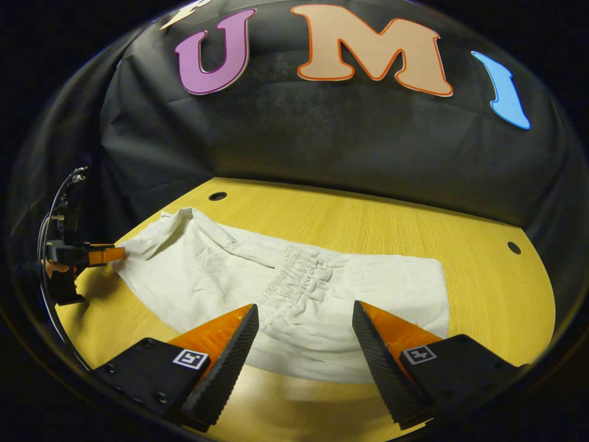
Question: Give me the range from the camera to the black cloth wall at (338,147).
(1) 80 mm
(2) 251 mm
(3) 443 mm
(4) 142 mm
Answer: 3

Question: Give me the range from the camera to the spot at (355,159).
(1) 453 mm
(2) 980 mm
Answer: 1

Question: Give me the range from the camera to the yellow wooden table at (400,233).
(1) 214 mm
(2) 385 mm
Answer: 2

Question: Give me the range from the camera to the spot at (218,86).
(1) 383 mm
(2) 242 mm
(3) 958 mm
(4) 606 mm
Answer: 1

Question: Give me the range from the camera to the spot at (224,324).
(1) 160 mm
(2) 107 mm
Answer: 2

